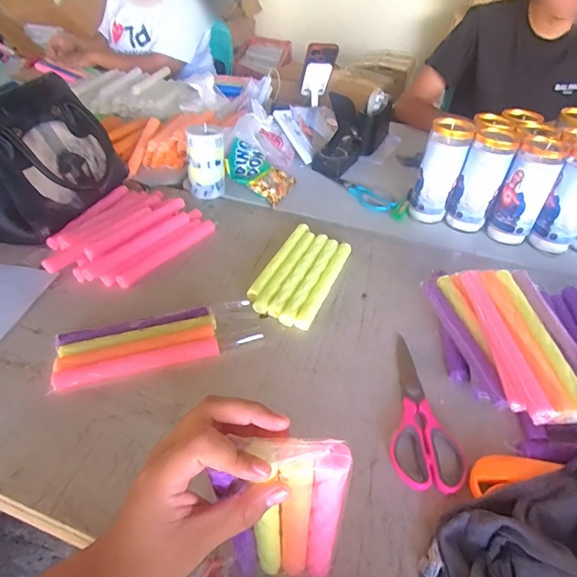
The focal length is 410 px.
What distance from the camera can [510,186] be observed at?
70.1 cm

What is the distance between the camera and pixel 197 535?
22.9 cm

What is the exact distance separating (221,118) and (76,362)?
29.96 inches

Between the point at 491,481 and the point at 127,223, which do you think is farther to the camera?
the point at 127,223

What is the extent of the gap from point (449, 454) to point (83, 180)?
712 mm

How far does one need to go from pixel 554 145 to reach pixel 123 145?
870 millimetres

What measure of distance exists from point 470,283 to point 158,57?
1254 mm

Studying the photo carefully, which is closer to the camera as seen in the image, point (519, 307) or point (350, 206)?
point (519, 307)

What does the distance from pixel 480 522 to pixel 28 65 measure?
1.680 metres

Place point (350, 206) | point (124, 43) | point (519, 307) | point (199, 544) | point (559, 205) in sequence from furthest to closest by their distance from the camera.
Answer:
point (124, 43) → point (350, 206) → point (559, 205) → point (519, 307) → point (199, 544)

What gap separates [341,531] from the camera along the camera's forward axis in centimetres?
39.3

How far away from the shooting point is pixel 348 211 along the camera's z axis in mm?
809

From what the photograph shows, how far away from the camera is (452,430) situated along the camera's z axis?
17.91 inches

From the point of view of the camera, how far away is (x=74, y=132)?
0.710m

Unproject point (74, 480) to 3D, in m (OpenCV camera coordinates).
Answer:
(-0.222, 0.199, 0.423)

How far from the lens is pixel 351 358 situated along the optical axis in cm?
53.7

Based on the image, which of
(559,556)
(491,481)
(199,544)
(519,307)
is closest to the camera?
(199,544)

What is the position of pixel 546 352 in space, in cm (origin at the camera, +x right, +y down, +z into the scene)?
(26.9, 6.7, 42.4)

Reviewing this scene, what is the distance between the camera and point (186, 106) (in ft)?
3.444

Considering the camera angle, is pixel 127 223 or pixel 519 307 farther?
pixel 127 223

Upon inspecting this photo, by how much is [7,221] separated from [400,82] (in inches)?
62.90

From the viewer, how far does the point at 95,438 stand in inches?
17.80

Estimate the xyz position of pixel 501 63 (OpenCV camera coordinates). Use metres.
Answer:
(0.542, -0.575, 1.039)
